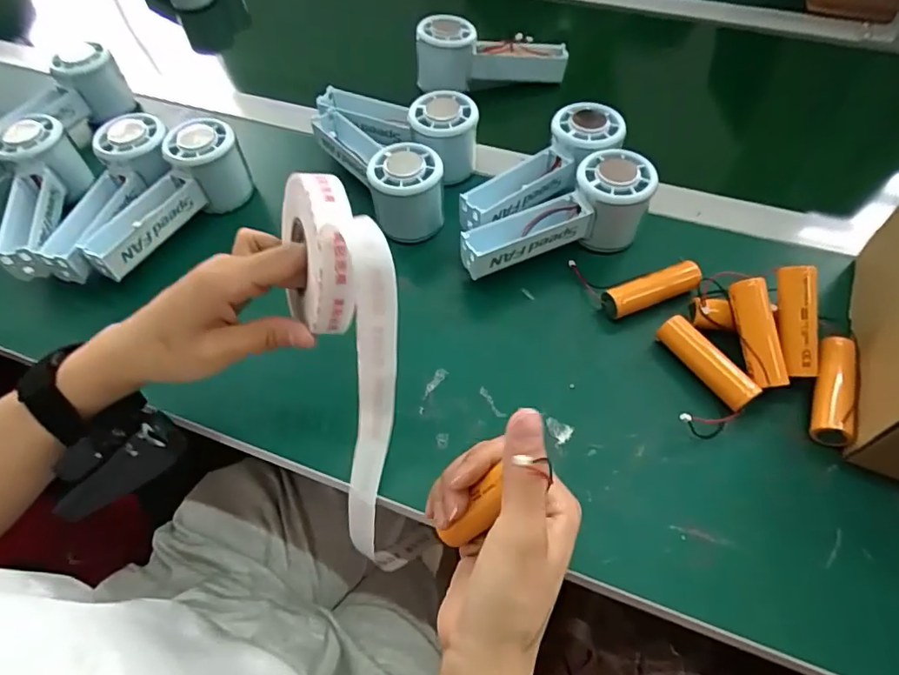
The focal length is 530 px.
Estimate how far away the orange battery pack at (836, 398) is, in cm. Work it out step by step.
Endpoints: (838, 336), (831, 446)
Real size ≈ 7.1 cm
Apparent size = √((838 − 831)² + (446 − 336)²) = 110 px
Depth = focal length × real size / apparent size = 530 × 7.1 / 110 = 34.2 cm
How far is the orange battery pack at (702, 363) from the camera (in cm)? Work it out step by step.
Endpoints: (665, 322), (749, 402)
Real size ≈ 7.7 cm
Apparent size = √((749 − 665)² + (402 − 322)²) = 116 px
Depth = focal length × real size / apparent size = 530 × 7.7 / 116 = 35.2 cm
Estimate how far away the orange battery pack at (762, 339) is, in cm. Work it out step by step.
Endpoints: (743, 279), (770, 388)
Real size ≈ 7.3 cm
Apparent size = √((770 − 743)² + (388 − 279)²) = 112 px
Depth = focal length × real size / apparent size = 530 × 7.3 / 112 = 34.5 cm
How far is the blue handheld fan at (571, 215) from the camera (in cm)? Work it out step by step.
Endpoints: (470, 279), (654, 169)
Real size ≈ 16.4 cm
Apparent size = √((654 − 470)² + (279 − 169)²) = 214 px
Depth = focal length × real size / apparent size = 530 × 16.4 / 214 = 40.6 cm
